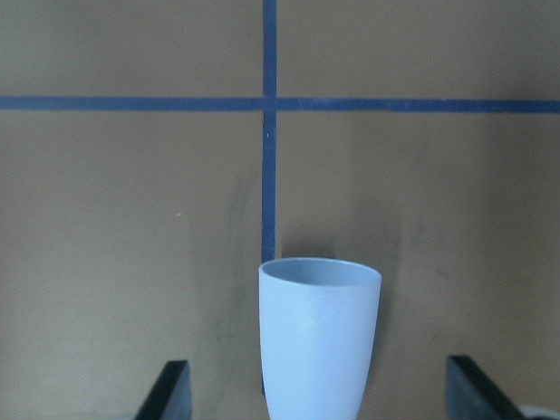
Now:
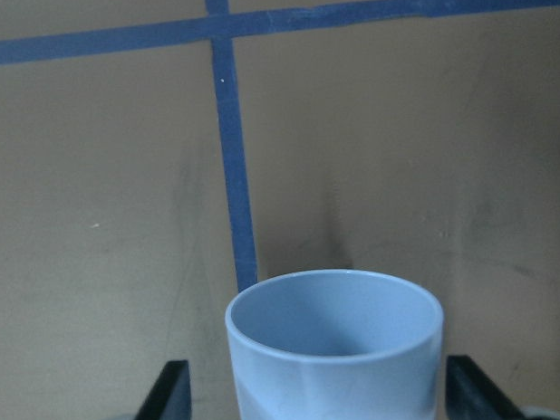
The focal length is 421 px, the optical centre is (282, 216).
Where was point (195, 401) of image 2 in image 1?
[224, 336]
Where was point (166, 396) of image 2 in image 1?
on the gripper
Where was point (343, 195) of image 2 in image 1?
[333, 212]
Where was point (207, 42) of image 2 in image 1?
[261, 111]
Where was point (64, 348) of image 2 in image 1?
[145, 291]
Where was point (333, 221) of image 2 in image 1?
[325, 228]
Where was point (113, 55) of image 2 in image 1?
[204, 114]
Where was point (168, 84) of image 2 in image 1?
[234, 134]
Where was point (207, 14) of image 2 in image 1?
[263, 96]
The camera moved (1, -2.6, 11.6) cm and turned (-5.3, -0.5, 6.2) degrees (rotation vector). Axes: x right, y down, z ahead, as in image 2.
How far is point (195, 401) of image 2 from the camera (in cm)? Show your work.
In image 1: (224, 336)
Lens distortion: small
With the camera's turn undone = (224, 336) rotated by (5.3, 0.5, -6.2) degrees = (240, 300)
Parallax in y = 300 - 401 = -101 px
Pixels from centre = 300 - 216 = 84 px
Depth = (focal length * move down - pixels from centre * move ahead) / parallax = (421 * (-2.6) - 84 * 11.6) / (-101) = (-1094.6 - 974.4) / (-101) = -2069 / (-101) = 20.5 cm
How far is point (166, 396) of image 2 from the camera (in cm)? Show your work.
In image 1: it moves with the camera, so can't triangulate
Estimated depth ~ 12.0 cm
